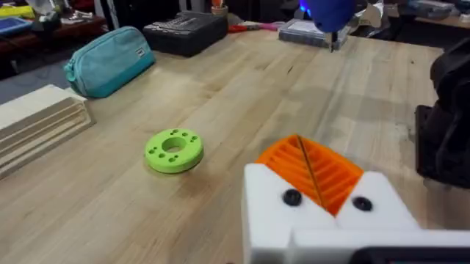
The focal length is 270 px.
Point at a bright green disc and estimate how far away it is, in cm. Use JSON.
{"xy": [173, 147], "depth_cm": 43.6}
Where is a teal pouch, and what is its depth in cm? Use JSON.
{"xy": [113, 59], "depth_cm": 58.9}
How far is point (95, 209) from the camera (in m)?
0.347
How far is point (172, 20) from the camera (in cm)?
81.3
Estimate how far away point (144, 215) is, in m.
0.338
